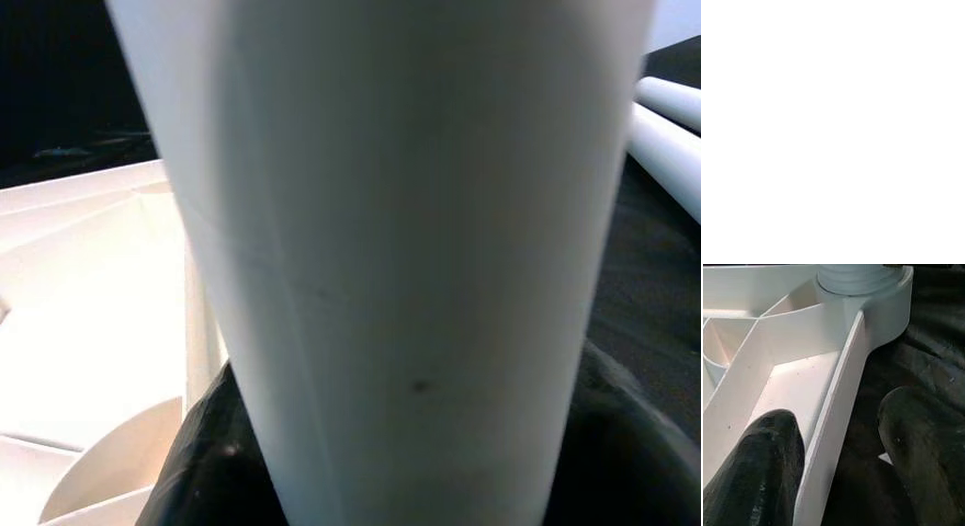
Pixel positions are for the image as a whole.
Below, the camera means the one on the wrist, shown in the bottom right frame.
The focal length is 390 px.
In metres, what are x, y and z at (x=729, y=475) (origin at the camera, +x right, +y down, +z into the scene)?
(-0.019, 0.014, 0.068)

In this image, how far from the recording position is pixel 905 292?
0.601ft

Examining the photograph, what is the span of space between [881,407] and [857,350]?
73 mm

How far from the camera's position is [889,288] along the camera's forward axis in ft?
0.583

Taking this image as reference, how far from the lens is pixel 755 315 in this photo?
22.7 centimetres

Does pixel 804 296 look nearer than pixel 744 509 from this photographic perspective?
No

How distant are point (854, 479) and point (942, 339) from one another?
0.093 meters

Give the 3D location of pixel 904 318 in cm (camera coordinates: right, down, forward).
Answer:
(3.5, -3.9, 19.5)

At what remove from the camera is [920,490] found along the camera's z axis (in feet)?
0.262

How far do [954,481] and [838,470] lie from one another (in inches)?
3.81

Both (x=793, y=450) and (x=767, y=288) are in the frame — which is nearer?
(x=793, y=450)

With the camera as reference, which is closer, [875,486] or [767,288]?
[875,486]

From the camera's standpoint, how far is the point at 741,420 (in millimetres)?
170

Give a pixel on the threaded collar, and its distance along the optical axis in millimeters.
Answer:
[856,275], 170 millimeters

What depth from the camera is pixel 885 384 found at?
0.191 m

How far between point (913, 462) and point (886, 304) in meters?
0.113

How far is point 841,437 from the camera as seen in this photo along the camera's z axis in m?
0.158

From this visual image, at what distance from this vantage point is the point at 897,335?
0.198m
